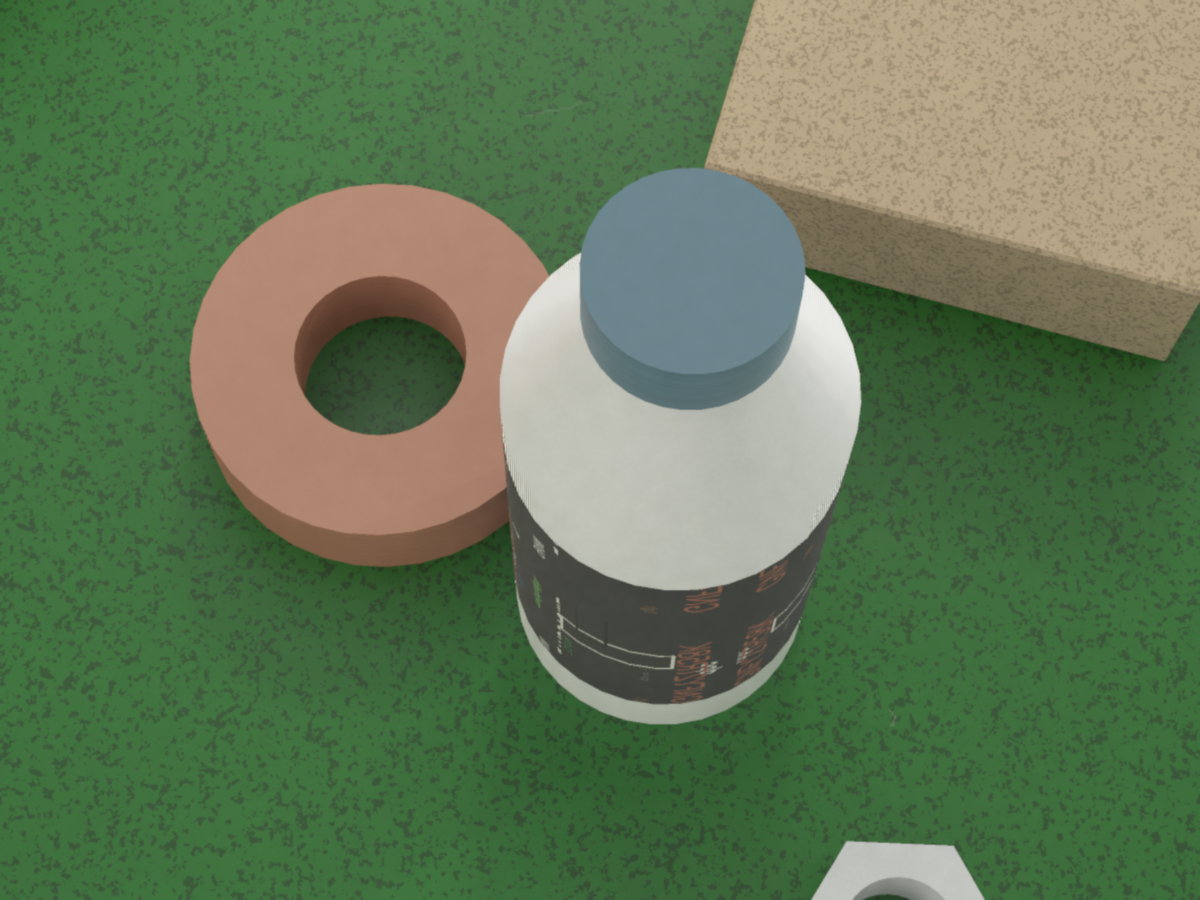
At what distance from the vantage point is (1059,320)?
0.466 m

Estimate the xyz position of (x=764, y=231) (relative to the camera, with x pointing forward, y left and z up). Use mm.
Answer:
(323, -22, 29)

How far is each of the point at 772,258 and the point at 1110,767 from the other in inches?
6.41

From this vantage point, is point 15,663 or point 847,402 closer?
point 847,402

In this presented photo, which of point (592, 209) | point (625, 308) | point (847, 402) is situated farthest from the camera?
point (592, 209)

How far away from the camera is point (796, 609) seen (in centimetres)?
41.5

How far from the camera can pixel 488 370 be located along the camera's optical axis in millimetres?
448

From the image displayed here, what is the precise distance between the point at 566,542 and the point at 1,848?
13.9cm

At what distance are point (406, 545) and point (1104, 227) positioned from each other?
141mm

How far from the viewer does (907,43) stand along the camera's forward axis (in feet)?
1.500

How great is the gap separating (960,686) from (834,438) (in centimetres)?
11.0

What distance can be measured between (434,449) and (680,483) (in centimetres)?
11.0

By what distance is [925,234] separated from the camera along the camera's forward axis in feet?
1.472

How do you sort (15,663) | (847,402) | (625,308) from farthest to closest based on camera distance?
1. (15,663)
2. (847,402)
3. (625,308)

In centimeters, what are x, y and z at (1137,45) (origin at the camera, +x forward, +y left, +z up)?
(45.7, -10.1, 7.6)

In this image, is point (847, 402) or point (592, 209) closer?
point (847, 402)

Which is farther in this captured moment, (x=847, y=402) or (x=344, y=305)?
(x=344, y=305)

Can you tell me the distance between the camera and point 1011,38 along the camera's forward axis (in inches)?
18.02

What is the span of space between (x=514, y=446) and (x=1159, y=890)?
0.520 feet

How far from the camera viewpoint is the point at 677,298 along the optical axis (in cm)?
32.0

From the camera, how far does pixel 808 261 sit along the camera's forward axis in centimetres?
47.3

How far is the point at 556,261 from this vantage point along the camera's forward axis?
1.564 ft

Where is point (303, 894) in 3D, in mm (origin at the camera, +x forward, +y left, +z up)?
(433, 53, -80)
